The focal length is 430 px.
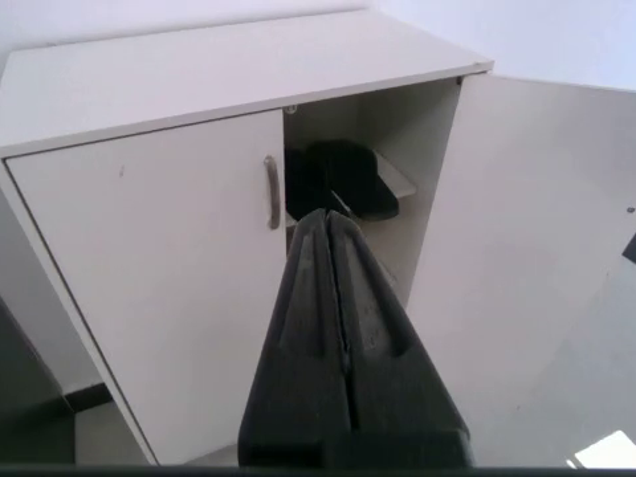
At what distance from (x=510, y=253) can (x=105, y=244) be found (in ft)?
1.79

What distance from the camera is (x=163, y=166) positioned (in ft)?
1.37

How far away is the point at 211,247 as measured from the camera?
0.49m

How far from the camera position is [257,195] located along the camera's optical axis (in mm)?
480

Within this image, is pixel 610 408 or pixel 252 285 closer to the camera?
pixel 252 285

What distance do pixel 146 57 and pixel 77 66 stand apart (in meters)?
0.08

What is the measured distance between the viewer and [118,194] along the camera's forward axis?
413 millimetres

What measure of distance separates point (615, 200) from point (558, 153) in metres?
0.11

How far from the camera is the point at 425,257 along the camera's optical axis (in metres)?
0.67

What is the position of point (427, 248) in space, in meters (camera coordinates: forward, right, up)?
(0.662, 0.164, -0.016)

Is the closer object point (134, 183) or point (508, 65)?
point (134, 183)

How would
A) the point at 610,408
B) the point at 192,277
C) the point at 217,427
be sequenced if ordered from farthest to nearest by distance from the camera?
the point at 610,408
the point at 217,427
the point at 192,277

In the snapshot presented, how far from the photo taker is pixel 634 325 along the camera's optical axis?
1254mm

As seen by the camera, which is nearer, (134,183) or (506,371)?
(134,183)

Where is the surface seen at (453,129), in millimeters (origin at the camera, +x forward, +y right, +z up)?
(553, 170, 137)

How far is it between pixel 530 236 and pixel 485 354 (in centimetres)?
25.7

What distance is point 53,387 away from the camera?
2.735 feet

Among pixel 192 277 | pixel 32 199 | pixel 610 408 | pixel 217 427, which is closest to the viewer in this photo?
pixel 32 199

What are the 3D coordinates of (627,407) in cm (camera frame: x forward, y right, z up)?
(108.9, 75.9, -41.6)

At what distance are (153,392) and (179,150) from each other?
376 millimetres

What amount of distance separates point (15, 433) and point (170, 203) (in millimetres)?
499

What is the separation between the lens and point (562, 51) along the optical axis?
98.9 centimetres

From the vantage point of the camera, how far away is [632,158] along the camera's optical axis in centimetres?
53.9
